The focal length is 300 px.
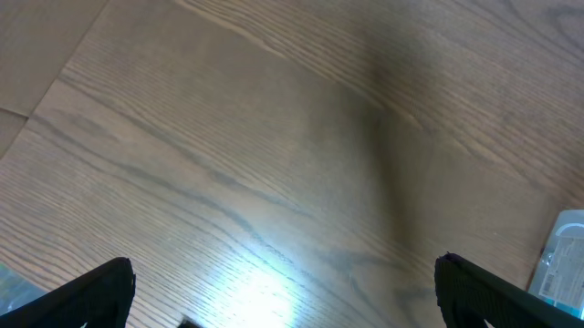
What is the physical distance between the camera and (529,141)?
1.385ft

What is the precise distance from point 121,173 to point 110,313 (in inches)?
15.31

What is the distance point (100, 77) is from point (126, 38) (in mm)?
72

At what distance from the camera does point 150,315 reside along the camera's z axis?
1.289 ft

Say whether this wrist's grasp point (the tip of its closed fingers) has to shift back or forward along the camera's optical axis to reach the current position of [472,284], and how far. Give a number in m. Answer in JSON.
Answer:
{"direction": "back", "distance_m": 0.020}

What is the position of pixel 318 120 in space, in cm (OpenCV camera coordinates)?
(3.4, -6.4, 43.1)

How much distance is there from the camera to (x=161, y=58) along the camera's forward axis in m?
0.446

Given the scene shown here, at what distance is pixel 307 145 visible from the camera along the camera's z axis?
16.74 inches

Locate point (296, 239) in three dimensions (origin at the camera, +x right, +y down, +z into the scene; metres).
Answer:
(0.002, 0.102, 0.406)

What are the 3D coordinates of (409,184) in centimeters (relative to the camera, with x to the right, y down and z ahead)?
(16.1, 2.8, 41.5)

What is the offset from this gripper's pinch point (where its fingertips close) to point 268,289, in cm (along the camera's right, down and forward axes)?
(-3.4, 13.4, 30.2)

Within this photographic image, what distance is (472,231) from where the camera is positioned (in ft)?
1.327

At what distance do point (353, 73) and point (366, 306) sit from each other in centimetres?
33.0

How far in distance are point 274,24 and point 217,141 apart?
202 millimetres

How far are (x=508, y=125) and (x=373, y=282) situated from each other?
29.9 centimetres

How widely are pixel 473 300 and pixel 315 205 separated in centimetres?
33.8

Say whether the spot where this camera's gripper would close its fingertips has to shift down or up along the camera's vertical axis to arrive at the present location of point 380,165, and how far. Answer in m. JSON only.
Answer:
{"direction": "up", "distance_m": 0.033}

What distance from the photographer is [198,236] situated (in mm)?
407

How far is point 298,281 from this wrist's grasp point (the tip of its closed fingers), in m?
0.328

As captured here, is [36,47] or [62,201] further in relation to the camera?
[36,47]

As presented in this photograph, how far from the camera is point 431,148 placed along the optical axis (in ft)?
1.387

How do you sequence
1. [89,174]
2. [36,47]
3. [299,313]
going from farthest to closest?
1. [36,47]
2. [89,174]
3. [299,313]

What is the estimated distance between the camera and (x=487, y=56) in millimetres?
443

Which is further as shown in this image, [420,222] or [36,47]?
[36,47]

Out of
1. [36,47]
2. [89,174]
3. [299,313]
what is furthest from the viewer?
[36,47]

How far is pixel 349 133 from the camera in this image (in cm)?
42.8
